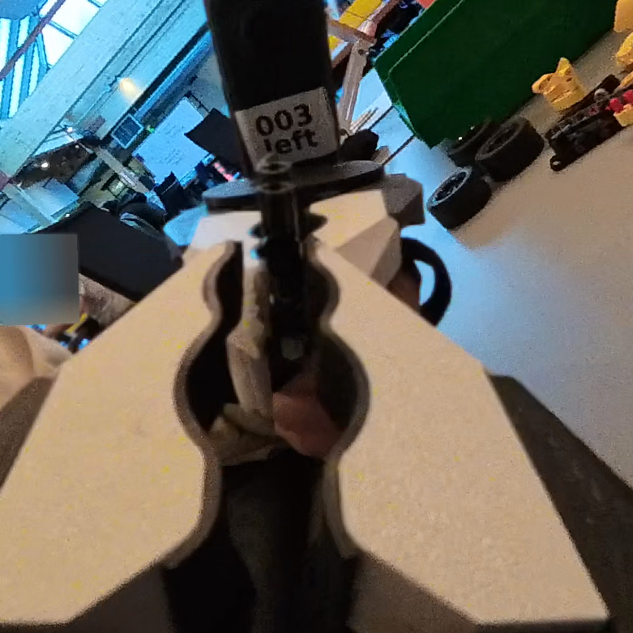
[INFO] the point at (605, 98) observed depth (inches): 16.4
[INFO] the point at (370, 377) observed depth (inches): 3.7
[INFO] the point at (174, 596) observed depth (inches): 2.7
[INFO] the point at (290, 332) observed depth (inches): 5.9
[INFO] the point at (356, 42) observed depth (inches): 42.4
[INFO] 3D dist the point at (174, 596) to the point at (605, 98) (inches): 16.9
